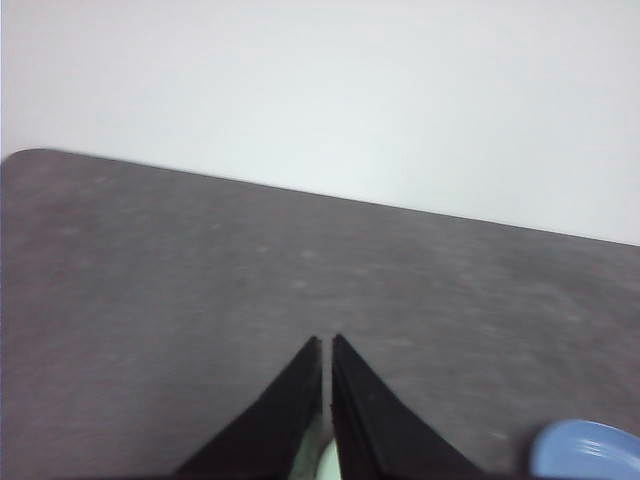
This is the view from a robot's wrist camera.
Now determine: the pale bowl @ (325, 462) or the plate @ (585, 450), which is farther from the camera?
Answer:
The plate
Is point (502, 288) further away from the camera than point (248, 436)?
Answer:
Yep
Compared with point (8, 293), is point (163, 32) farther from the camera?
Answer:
Yep
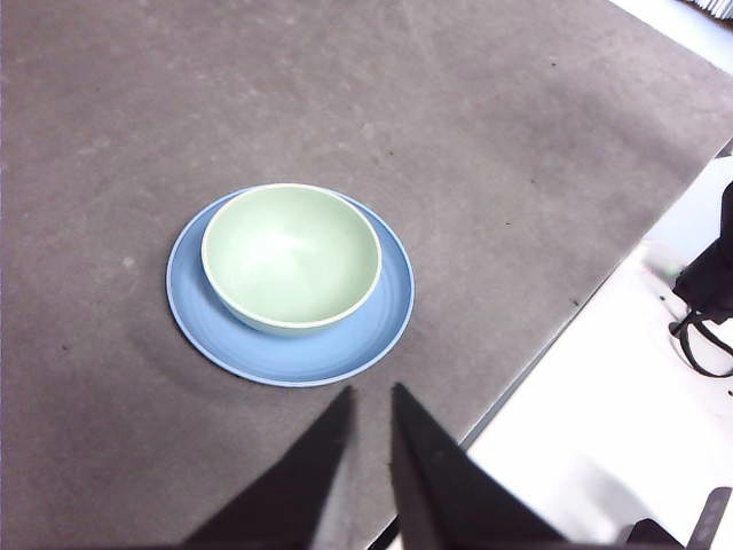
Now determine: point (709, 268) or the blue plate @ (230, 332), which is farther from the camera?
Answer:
Point (709, 268)
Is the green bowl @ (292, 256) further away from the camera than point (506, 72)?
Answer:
Nope
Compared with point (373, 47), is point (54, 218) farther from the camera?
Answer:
Nope
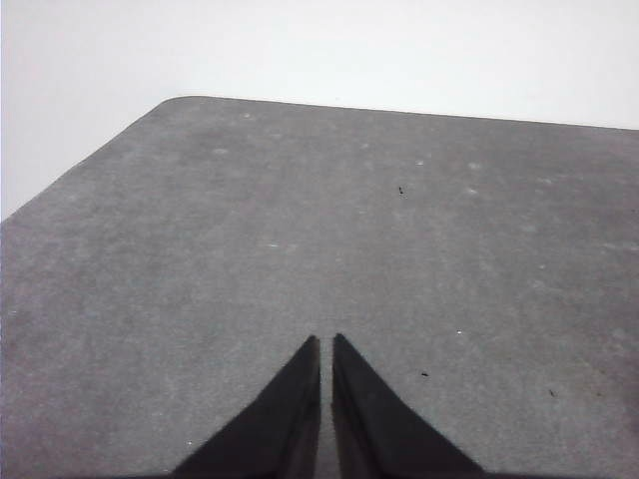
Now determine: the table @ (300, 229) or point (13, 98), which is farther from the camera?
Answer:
Point (13, 98)
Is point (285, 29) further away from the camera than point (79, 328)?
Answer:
Yep
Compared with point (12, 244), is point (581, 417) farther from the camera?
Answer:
Nope
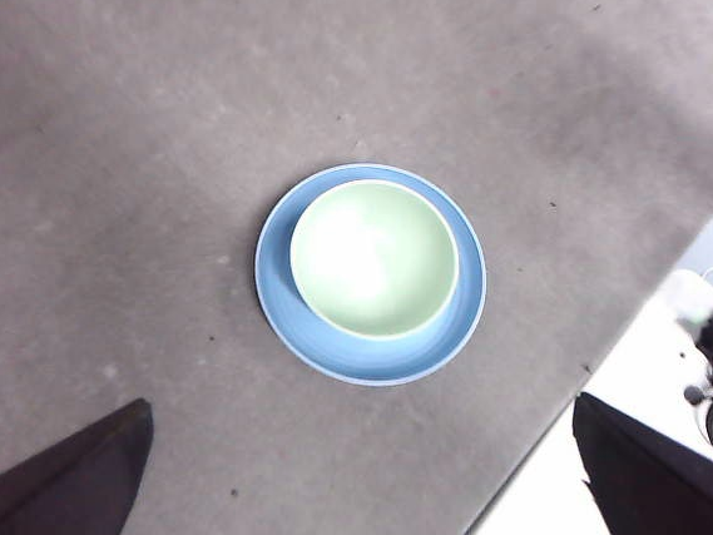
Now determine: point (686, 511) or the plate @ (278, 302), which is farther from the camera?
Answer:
The plate @ (278, 302)
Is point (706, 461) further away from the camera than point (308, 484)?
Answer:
Nope
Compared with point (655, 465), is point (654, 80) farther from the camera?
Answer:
Yep
